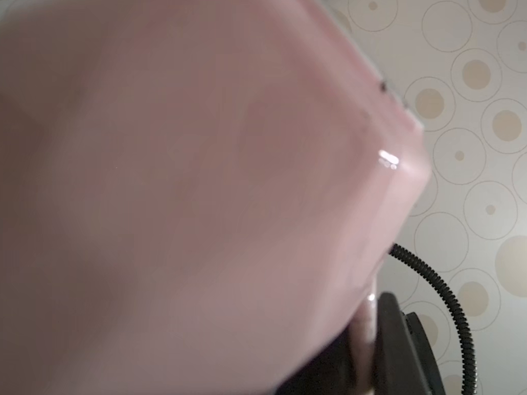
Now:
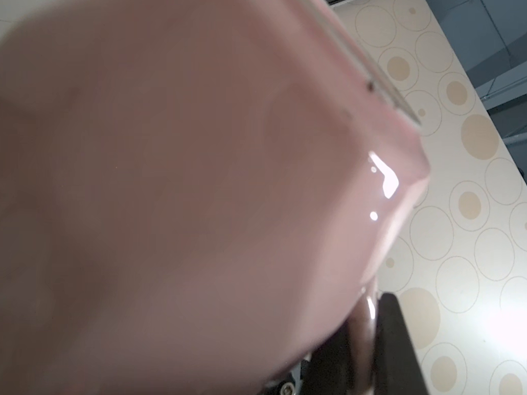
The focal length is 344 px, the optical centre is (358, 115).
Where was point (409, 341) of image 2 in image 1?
on the gripper
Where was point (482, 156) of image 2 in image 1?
out of view
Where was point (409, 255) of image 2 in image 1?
[512, 201]
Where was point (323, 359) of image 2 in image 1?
on the gripper
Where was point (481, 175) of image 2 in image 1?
out of view
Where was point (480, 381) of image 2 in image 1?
out of view
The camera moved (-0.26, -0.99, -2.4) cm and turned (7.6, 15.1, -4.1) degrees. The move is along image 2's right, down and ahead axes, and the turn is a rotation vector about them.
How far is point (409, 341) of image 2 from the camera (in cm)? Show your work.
In image 1: it moves with the camera, so can't triangulate
Estimated depth ≈ 7.3 cm
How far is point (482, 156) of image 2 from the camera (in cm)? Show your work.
In image 1: out of view, so can't triangulate
Estimated depth ≈ 81.7 cm
